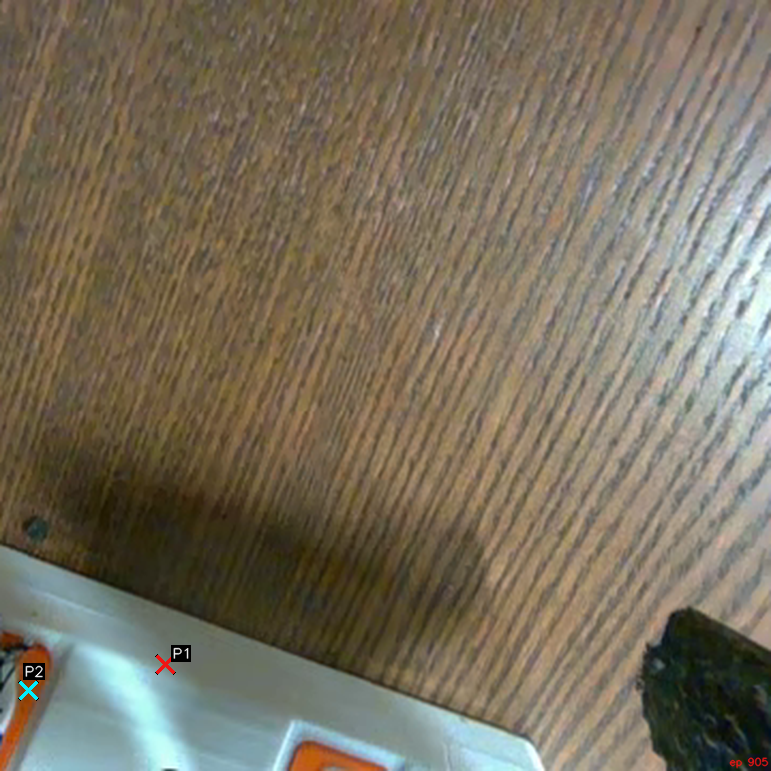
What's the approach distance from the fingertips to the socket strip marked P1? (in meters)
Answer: 0.006 metres
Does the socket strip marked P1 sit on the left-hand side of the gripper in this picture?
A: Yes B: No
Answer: A
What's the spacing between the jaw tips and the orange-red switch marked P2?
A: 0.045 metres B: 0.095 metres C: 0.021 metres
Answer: A
